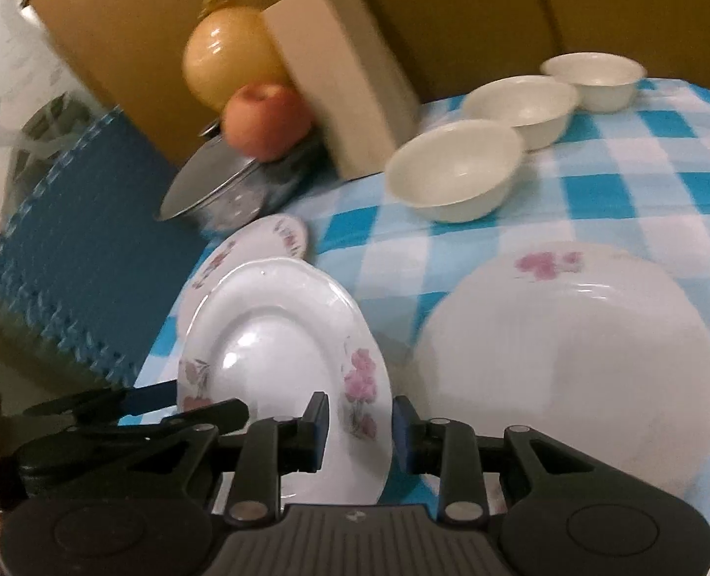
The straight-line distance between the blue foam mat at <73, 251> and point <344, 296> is 0.70 m.
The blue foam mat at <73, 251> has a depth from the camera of 0.58 m.
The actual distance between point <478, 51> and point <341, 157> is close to 0.23 m.
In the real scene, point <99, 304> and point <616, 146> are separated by 0.87 m, point to point.
